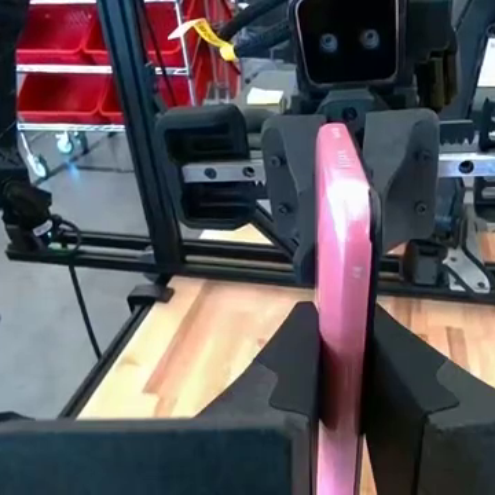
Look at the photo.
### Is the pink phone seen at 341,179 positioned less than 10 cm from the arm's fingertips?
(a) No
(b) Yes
(b) Yes

